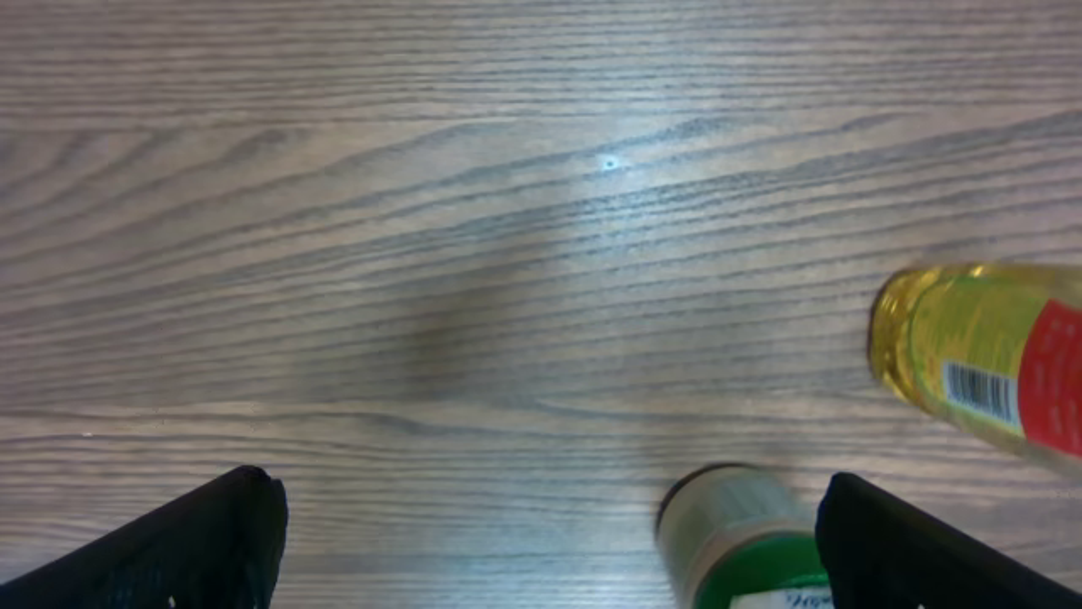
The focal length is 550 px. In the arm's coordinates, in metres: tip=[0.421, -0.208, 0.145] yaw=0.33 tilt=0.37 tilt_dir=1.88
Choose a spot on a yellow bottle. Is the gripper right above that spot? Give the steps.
Yellow bottle: pixel (974, 345)
Spot straight below the gripper: (537, 354)
Offset right in the picture ≈ 0.147 m
Offset up in the picture ≈ 0.014 m
Picture right, in the arm's axes = (cos(yaw), sin(yaw)) = (cos(0.33), sin(0.33)) = (0.946, 0.324)
Picture up, in the arm's axes = (-sin(yaw), cos(yaw)) = (-0.324, 0.946)
Move = offset right * picture right + offset up * picture up = 0.147 * (0.946, 0.324) + 0.014 * (-0.324, 0.946) = (0.135, 0.061) m
Goal = tip + move = (0.421, -0.208) + (0.135, 0.061) = (0.556, -0.147) m
Length of the move = sqrt(0.135^2 + 0.061^2) = 0.148 m
Lined up (within 0.02 m)? 0.148 >= 0.02, so no
